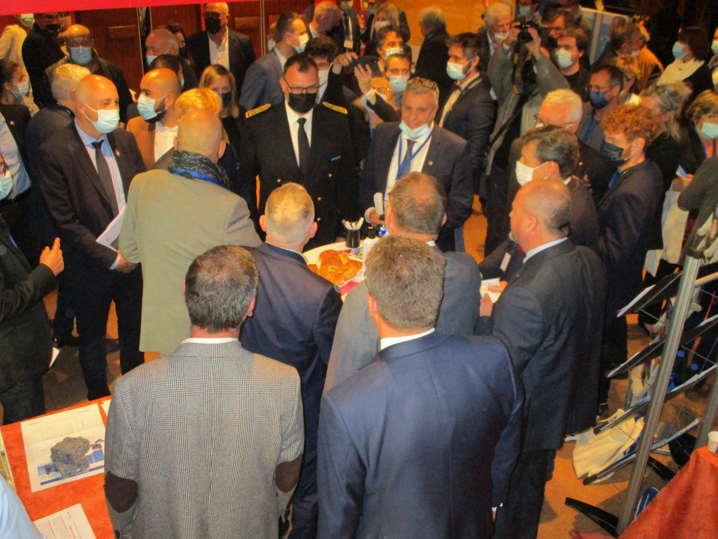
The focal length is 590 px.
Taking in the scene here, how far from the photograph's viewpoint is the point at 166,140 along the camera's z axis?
388 cm

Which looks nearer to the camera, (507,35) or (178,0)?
(178,0)

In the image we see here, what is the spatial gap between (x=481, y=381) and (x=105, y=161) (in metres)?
2.60

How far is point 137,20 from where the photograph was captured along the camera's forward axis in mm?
8828

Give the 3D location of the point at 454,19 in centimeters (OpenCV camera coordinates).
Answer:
(156, -406, 960)

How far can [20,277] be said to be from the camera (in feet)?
8.75

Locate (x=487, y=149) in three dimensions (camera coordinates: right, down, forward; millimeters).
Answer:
(1233, -1147, 5672)

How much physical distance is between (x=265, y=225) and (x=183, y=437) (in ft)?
3.39

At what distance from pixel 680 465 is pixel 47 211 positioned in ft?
13.1

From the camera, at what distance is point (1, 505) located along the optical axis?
1.37 metres

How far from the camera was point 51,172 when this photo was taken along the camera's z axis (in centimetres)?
321

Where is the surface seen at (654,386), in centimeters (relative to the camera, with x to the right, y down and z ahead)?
(128, 51, 256)

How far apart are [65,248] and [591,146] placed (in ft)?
12.2

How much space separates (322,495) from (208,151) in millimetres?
1794

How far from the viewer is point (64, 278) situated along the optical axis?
364 centimetres

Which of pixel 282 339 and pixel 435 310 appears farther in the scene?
pixel 282 339

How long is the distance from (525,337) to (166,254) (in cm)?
164

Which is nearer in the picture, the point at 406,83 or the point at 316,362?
the point at 316,362

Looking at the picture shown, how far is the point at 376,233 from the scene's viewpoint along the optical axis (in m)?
3.85

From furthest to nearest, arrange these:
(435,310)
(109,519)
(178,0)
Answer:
(109,519), (435,310), (178,0)

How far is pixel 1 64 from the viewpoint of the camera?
4.51 meters

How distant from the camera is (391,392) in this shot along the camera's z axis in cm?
168

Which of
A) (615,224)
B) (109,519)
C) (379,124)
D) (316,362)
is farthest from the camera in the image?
(379,124)
